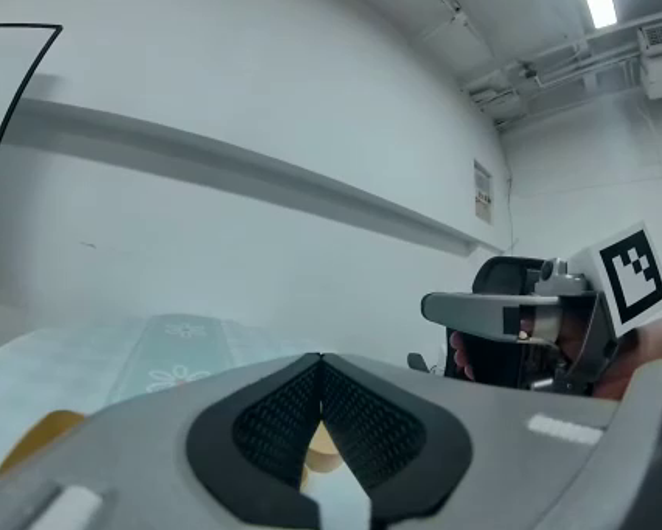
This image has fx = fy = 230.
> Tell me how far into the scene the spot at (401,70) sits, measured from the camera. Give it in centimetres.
137 centimetres
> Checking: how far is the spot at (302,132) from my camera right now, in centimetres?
98 centimetres
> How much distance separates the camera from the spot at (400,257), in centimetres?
155 centimetres
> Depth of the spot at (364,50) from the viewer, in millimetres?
1175 millimetres
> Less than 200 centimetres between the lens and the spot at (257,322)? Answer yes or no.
yes
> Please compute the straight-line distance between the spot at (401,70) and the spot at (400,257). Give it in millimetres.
1397 millimetres
